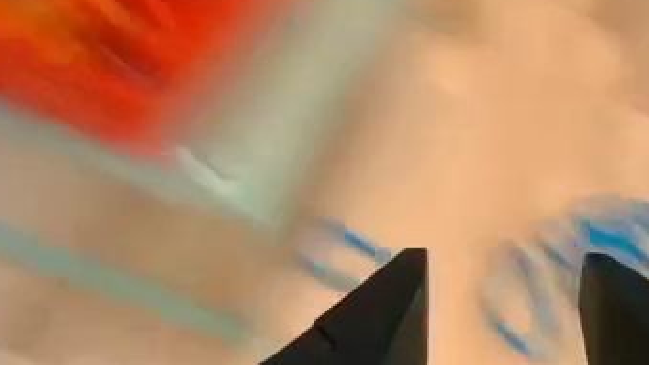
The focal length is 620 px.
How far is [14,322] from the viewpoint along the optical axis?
0.342 meters

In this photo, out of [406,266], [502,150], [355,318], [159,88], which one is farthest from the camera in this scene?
[502,150]

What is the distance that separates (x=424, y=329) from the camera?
0.309 feet

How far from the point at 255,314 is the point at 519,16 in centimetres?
33.0

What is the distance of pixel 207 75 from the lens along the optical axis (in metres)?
0.241

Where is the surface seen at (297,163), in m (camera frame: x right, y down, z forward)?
(-0.015, -0.012, 0.408)

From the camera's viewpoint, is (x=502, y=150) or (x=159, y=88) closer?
(x=159, y=88)

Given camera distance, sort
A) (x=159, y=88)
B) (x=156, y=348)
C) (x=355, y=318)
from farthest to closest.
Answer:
(x=156, y=348) > (x=159, y=88) > (x=355, y=318)

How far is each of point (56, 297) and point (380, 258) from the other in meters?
0.172

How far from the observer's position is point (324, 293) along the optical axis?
364mm

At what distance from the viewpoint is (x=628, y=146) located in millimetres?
444

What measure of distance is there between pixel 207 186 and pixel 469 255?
0.215 metres

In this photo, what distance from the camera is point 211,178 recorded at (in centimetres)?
22.2

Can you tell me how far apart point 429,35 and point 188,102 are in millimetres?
294

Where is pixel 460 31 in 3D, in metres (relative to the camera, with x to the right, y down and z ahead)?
(0.110, -0.122, 0.487)

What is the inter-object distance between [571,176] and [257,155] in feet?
0.918

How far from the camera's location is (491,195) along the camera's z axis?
0.410 m

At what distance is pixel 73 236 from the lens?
36.9 cm

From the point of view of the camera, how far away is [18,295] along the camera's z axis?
34.9cm

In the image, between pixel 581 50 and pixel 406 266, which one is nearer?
pixel 406 266

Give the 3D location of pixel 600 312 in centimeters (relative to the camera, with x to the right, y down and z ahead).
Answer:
(4.2, 2.0, 8.8)

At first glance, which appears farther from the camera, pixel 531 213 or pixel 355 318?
pixel 531 213
